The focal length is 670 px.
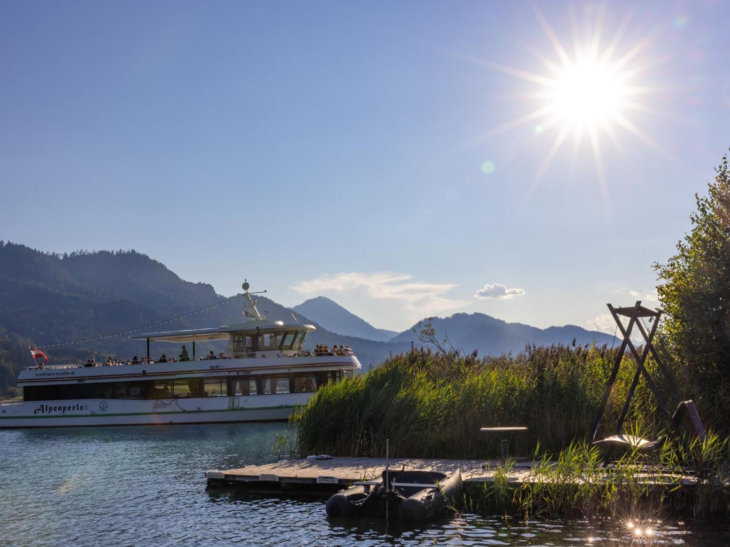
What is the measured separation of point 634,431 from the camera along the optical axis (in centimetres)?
1222

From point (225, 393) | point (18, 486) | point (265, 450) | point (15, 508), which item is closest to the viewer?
point (15, 508)

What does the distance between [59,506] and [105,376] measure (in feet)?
71.3

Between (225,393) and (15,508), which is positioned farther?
(225,393)

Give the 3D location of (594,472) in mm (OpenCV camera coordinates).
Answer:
(3534, 3070, 10430)

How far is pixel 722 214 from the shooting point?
46.6ft

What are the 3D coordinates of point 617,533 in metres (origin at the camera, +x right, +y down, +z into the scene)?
(3.65, 3.77, 9.80)

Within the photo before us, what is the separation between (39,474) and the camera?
18984 millimetres

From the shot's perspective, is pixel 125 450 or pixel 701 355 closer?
pixel 701 355

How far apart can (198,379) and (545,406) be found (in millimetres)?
23307

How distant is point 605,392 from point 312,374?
21.8 meters

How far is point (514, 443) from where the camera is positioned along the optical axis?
14.2m

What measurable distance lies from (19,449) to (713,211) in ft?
83.0

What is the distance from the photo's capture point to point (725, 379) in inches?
517

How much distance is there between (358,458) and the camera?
1492 centimetres

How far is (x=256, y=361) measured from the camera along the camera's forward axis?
3287 centimetres

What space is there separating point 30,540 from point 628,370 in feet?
40.1

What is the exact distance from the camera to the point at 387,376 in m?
16.1

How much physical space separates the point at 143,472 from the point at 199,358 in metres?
16.8

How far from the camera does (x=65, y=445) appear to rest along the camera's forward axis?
2680 cm

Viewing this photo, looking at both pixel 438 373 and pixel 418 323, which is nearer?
pixel 438 373

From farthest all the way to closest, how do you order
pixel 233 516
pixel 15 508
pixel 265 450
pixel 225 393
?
pixel 225 393 → pixel 265 450 → pixel 15 508 → pixel 233 516

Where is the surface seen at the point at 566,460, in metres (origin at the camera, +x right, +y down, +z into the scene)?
(3.11, 2.89, 10.44)
